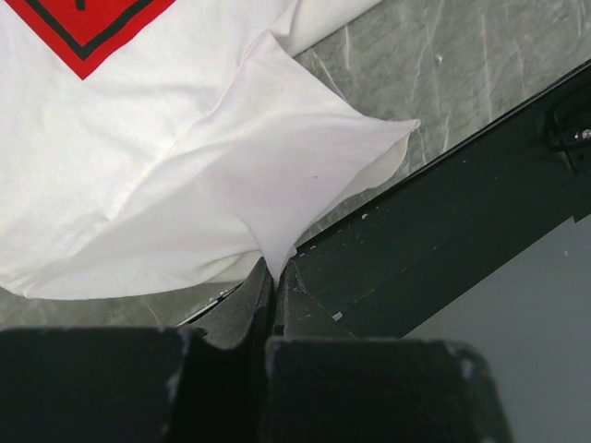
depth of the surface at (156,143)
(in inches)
Around 10.9 inches.
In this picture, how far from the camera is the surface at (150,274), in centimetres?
It's about 27.7 centimetres away.
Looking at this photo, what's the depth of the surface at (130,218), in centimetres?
Estimated at 27.0 centimetres.
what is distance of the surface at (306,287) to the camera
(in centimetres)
30.8 centimetres from the camera.
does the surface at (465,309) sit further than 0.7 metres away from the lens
No
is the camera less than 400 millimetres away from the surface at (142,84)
Yes
